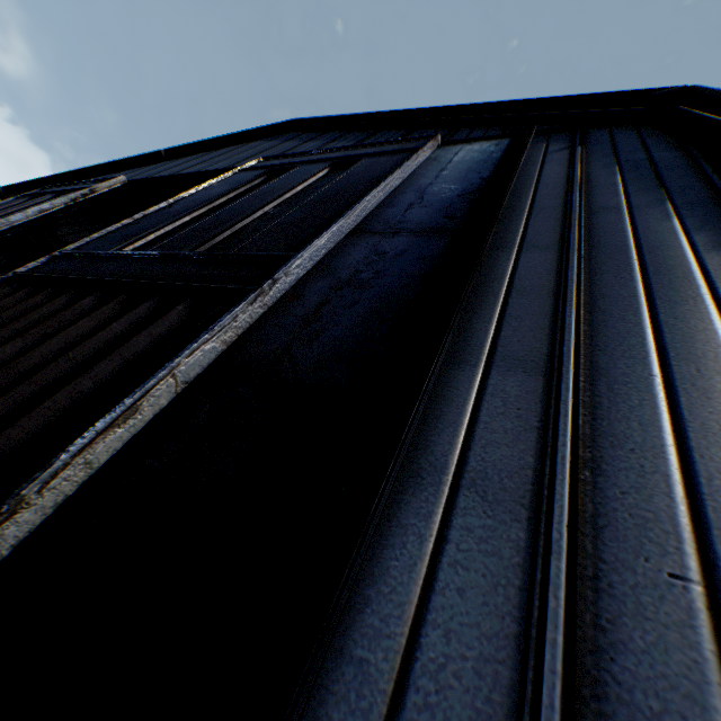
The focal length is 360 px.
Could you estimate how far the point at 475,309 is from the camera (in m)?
2.79

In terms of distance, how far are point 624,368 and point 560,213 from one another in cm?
249

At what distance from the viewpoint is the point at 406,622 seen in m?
1.34

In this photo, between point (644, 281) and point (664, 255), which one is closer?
point (644, 281)

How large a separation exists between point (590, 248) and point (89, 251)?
6.41m

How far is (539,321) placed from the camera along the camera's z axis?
2539 millimetres

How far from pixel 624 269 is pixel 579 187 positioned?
82.3 inches

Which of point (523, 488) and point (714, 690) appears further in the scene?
point (523, 488)

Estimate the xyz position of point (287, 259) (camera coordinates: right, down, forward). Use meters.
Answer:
(-0.77, -1.06, 3.80)

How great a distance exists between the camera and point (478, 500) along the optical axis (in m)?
1.64

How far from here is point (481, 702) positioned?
114cm

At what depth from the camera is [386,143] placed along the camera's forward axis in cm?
777

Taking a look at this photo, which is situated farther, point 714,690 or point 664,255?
point 664,255

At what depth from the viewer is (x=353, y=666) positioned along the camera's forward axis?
4.17ft

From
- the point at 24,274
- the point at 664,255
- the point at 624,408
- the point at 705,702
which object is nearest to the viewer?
the point at 705,702

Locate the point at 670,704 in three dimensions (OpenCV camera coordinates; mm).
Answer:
(920, 1020, 1068)

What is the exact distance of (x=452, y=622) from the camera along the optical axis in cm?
132

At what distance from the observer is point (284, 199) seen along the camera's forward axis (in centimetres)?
635

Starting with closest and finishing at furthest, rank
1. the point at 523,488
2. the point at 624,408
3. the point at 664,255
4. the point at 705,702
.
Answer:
1. the point at 705,702
2. the point at 523,488
3. the point at 624,408
4. the point at 664,255

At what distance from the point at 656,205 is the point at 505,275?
6.38 feet

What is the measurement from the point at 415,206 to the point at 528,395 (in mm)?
3570

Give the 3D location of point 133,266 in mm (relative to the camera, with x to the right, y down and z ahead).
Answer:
(-2880, -1194, 4574)

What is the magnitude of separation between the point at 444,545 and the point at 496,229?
3.37m
